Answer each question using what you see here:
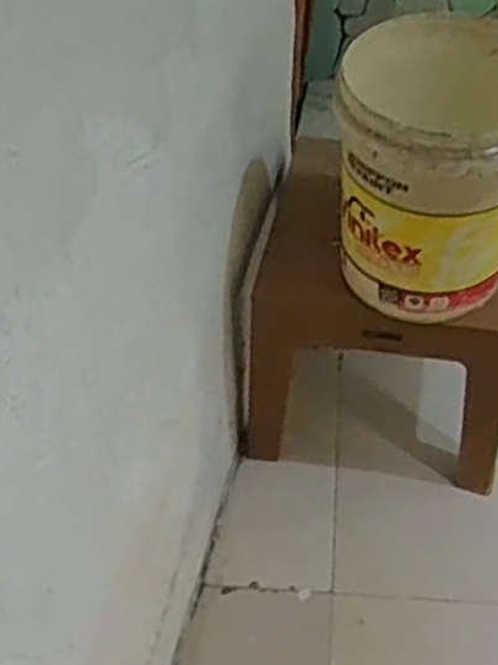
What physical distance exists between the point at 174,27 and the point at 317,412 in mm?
896

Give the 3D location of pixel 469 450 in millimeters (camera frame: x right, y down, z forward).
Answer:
(430, 231, 1650)

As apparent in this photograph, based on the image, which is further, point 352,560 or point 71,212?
point 352,560

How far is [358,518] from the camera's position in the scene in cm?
163.1

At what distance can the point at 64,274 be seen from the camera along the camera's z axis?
2.598 ft

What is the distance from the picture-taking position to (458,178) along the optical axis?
3.626 ft

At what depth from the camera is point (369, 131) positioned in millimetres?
1129

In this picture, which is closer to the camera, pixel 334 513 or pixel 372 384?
pixel 334 513

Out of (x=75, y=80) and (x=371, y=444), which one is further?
(x=371, y=444)

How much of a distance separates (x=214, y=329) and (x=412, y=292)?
31.6 cm

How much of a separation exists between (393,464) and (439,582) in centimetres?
24.8

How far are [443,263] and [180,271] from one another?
387mm

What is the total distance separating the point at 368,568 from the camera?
157.1 centimetres

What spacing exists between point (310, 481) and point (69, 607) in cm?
80.2

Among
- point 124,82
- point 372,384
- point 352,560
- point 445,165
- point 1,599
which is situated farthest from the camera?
point 372,384

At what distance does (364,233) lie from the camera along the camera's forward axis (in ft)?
4.216

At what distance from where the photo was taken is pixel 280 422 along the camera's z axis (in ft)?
5.582

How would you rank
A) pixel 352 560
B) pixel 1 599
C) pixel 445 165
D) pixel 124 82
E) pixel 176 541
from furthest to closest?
1. pixel 352 560
2. pixel 176 541
3. pixel 445 165
4. pixel 124 82
5. pixel 1 599

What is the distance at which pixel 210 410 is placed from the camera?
1421 mm

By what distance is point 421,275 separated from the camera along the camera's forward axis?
1.276 meters

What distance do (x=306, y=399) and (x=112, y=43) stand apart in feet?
3.164

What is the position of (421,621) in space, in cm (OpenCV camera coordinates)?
(31.7, 53.2, 153.7)

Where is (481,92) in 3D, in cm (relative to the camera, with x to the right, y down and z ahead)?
(31.3, -32.2, 116.9)
